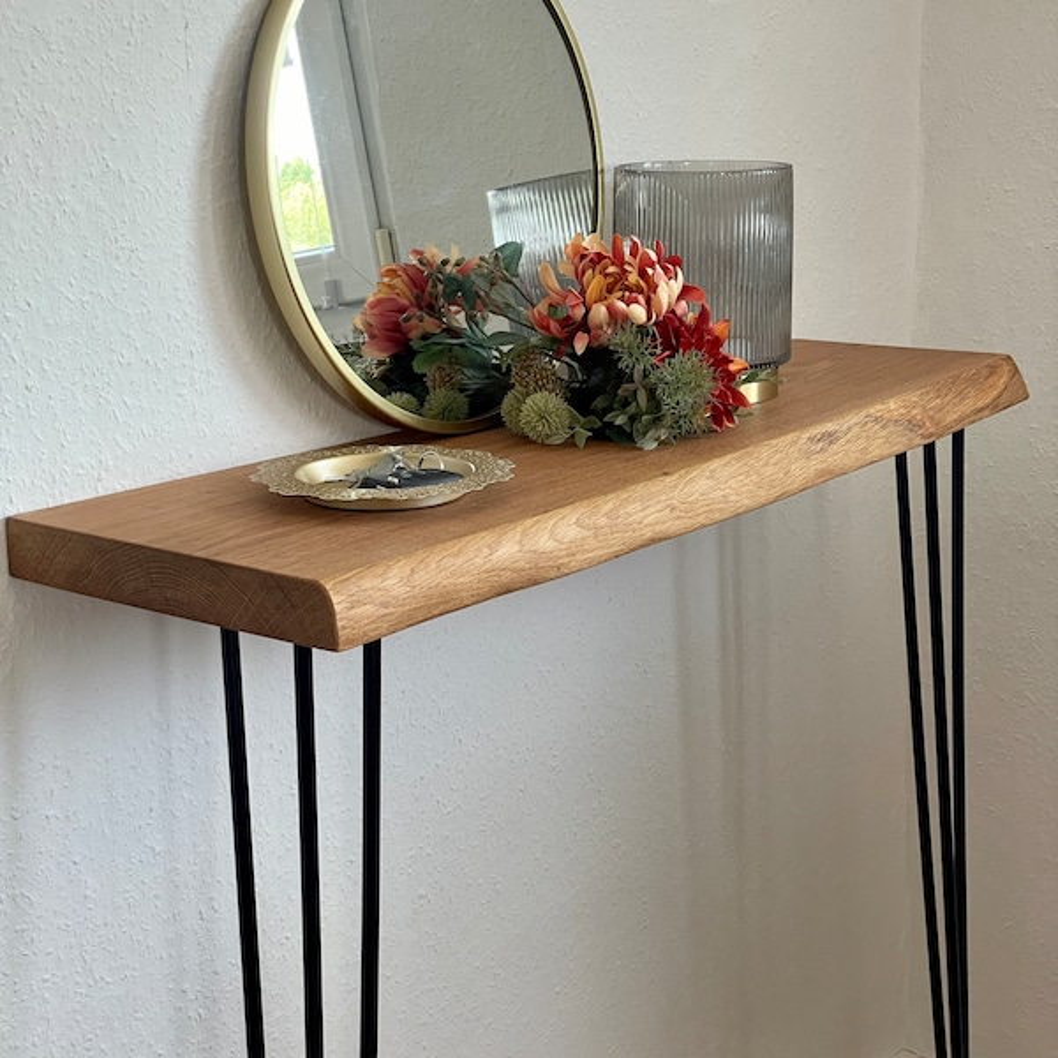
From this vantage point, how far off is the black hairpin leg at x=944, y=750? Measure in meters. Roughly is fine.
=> approx. 2.39 meters
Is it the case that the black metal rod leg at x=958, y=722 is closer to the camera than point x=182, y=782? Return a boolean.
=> false
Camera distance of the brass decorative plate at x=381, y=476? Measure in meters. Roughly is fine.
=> approx. 1.77 meters
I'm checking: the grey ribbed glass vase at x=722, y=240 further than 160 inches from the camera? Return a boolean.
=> false
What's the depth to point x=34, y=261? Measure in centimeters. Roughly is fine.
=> approx. 176 centimeters
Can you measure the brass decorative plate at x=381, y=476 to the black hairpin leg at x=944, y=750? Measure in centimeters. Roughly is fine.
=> approx. 87 centimeters
